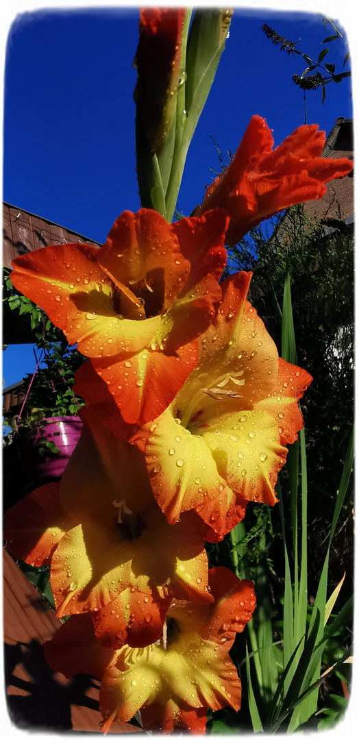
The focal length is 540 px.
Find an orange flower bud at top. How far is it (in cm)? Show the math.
Position in the image: (272, 176)
Edge pixels: (194, 214), (323, 145)
Size in the image = sqrt((323 - 194)^2 + (214 - 145)^2) = 146 px
Actual size: about 6.5 cm
Depth = focal length * actual size / size in the image = 540 * 6.5 / 146 = 24.0 cm
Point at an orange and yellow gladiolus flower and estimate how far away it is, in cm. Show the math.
Position in the image: (225, 421)
Edge pixels: (209, 538), (249, 275)
Size in the image = sqrt((249 - 209)^2 + (538 - 275)^2) = 266 px
Actual size: about 12.4 cm
Depth = focal length * actual size / size in the image = 540 * 12.4 / 266 = 25.2 cm
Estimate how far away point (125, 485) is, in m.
0.249
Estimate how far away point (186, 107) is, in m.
0.249
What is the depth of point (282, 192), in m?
0.237
